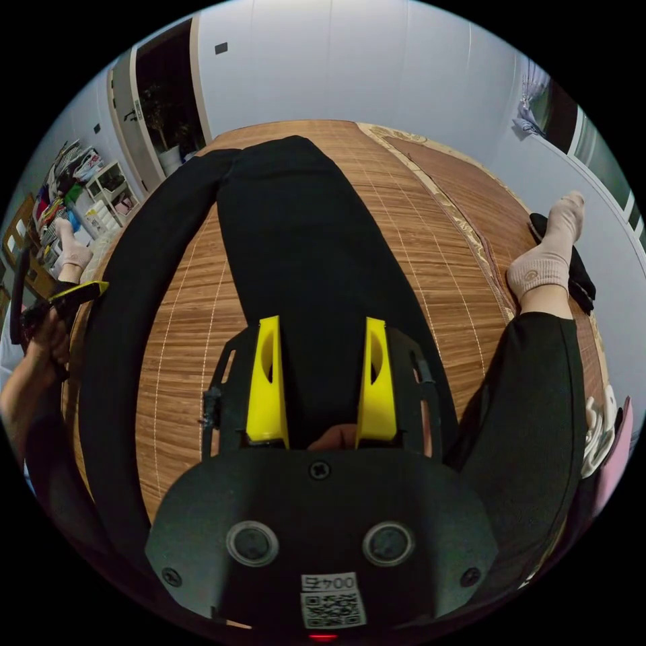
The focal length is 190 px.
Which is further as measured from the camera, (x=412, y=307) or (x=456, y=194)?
(x=456, y=194)

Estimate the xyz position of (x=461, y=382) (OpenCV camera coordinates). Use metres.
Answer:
(0.175, 0.069, 0.200)

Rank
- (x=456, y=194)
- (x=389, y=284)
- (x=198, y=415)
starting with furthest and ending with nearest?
(x=456, y=194) > (x=389, y=284) > (x=198, y=415)

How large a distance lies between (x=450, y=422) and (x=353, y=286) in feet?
0.69

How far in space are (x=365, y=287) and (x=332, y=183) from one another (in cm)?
28.6

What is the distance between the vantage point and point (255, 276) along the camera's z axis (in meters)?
0.25

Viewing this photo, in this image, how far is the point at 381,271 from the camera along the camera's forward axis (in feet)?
0.83

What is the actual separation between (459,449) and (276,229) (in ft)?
1.34

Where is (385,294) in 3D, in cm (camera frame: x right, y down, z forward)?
(7.9, -4.5, 23.9)

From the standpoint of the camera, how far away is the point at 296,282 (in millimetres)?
242

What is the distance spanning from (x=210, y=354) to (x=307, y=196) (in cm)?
32.9

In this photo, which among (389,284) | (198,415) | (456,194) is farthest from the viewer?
(456,194)

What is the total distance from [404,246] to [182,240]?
0.40 m

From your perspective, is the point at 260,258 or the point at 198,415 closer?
the point at 198,415

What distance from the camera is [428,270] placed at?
0.27 m

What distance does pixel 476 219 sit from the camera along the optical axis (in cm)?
35.9

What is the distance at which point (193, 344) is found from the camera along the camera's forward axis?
21.2 cm

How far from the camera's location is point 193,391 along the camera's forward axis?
0.621 feet

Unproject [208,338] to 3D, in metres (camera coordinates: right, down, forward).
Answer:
(-0.152, 0.014, 0.216)

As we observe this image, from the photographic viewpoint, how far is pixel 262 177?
348 mm

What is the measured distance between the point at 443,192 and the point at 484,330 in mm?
444

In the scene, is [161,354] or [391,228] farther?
[391,228]

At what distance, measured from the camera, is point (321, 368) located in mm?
201
